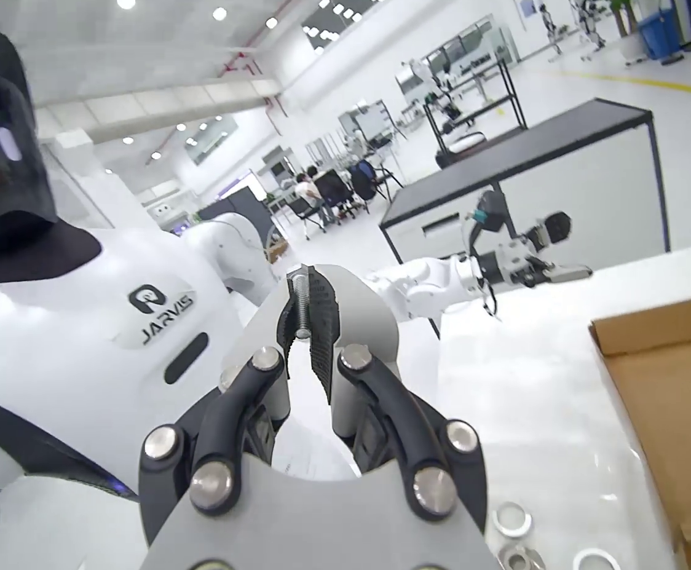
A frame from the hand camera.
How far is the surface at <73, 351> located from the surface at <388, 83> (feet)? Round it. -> That's roughly 20 ft.
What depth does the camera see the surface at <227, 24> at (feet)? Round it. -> I'd say 15 ft.
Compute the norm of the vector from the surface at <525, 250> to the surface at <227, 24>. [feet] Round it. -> About 21 ft.
